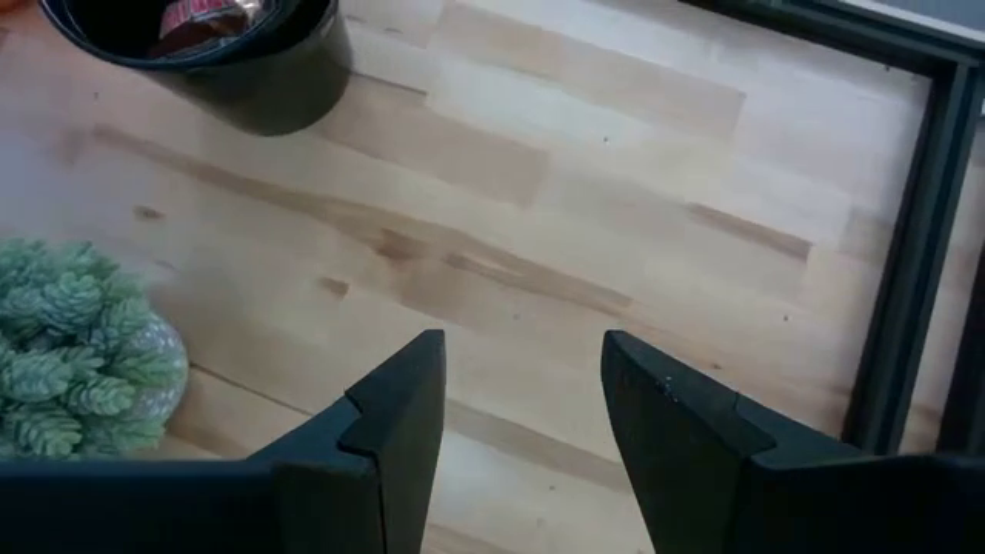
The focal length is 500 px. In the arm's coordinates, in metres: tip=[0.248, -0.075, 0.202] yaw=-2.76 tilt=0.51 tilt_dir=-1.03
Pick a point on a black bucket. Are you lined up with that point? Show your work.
Black bucket: at (268, 82)
Spot straight below the gripper: (537, 353)
Offset right in the picture ≈ -0.146 m
Offset up in the picture ≈ 0.147 m
Picture right, in the arm's axes = (cos(yaw), sin(yaw)) = (cos(-2.76), sin(-2.76)) = (-0.928, -0.372)
Picture up, in the arm's axes = (-sin(yaw), cos(yaw)) = (0.372, -0.928)
Move = offset right × picture right + offset up × picture up = -0.146 × (-0.928, -0.372) + 0.147 × (0.372, -0.928) = (0.190, -0.082) m
Target = tip + move = (0.248, -0.075) + (0.190, -0.082) = (0.438, -0.157) m
Length of the move = √(0.190² + (-0.082)²) = 0.207 m
Lined up (within 0.02 m)? 0.207 ≥ 0.02, so no
